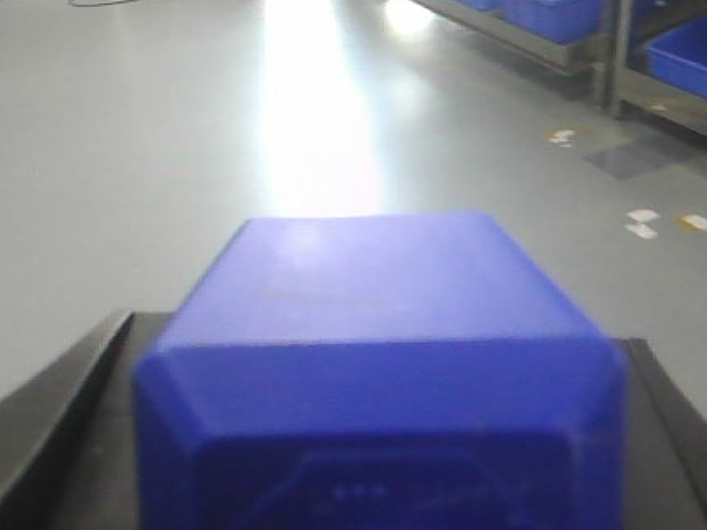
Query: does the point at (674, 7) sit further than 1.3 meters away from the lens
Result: Yes.
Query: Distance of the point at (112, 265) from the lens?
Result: Approx. 2.02 meters.
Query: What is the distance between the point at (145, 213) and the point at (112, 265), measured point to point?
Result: Approx. 0.25 meters.
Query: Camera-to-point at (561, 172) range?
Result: Approx. 2.30 meters.
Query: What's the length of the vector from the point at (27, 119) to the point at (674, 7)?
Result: Approx. 2.23 meters.
